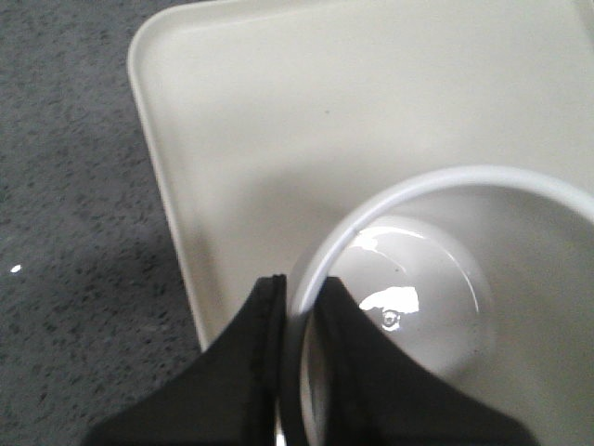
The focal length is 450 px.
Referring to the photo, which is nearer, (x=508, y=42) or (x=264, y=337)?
(x=264, y=337)

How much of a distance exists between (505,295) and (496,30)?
0.204 m

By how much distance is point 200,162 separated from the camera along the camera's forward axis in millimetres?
239

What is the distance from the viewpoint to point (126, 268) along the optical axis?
0.721 ft

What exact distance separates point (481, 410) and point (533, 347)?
0.112m

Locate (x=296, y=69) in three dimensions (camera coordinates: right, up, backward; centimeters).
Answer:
(-0.1, 7.7, -26.3)

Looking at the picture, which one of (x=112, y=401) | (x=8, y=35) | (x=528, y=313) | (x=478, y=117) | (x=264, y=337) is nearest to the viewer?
(x=264, y=337)

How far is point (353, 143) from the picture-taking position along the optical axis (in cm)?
25.9

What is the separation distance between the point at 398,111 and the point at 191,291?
156 millimetres

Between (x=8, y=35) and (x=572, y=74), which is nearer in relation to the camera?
(x=8, y=35)

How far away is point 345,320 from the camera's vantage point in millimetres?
93

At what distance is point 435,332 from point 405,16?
0.661 feet

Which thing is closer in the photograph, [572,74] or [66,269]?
[66,269]

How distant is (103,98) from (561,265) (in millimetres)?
219

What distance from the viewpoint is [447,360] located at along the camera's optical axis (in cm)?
17.2

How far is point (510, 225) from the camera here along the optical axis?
0.146 metres

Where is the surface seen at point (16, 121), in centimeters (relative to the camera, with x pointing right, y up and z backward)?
(-13.9, 4.0, -22.6)

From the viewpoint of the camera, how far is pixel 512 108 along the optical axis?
0.287m

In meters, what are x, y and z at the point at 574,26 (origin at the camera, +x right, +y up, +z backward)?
(0.190, 0.121, -0.314)

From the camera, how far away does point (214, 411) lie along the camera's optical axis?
0.062 meters

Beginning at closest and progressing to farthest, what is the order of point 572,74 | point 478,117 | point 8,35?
1. point 8,35
2. point 478,117
3. point 572,74

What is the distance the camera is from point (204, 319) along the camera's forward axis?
0.212 m

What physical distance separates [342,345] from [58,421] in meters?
0.175
